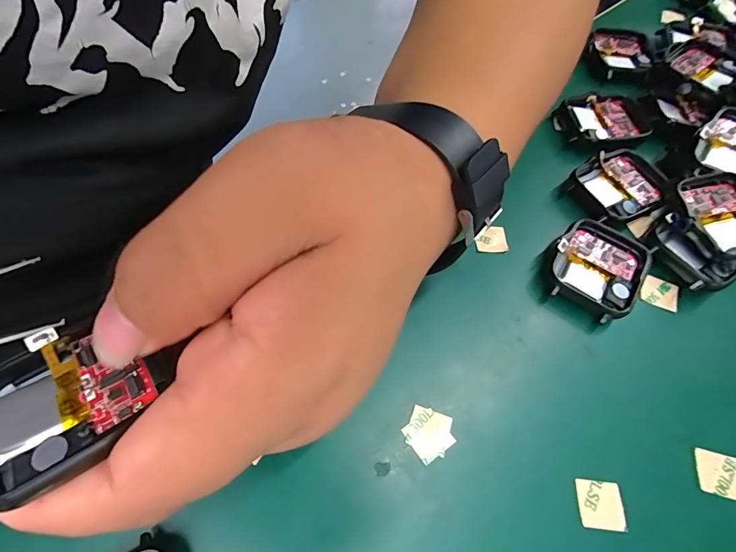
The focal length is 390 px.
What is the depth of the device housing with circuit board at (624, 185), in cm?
20.4
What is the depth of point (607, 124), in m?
0.22
